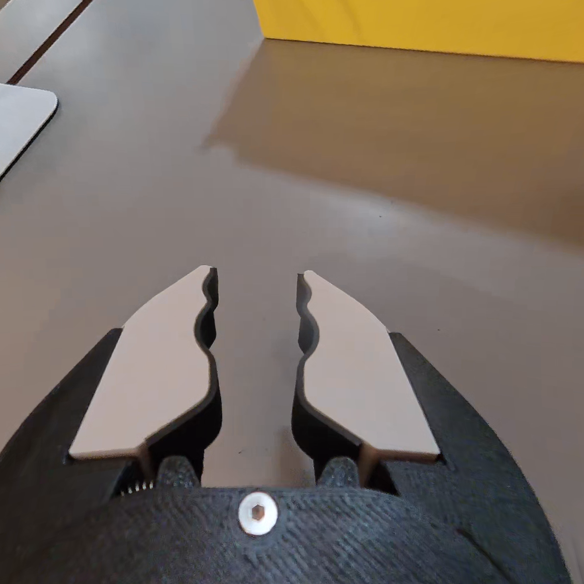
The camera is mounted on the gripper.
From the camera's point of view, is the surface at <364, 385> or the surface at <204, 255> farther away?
The surface at <204, 255>, it's more distant.

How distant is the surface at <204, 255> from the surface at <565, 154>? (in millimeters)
That's roughly 231 millimetres.

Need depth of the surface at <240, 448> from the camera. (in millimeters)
Looks like 168 millimetres.

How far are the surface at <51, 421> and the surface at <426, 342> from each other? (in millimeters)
Estimated: 166 millimetres.

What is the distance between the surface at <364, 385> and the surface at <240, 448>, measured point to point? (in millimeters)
Roughly 118 millimetres.

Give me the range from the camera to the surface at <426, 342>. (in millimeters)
Estimated at 177 millimetres.

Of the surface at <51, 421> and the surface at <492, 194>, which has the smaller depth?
the surface at <51, 421>

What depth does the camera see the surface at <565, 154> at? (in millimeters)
Looks like 209 millimetres.

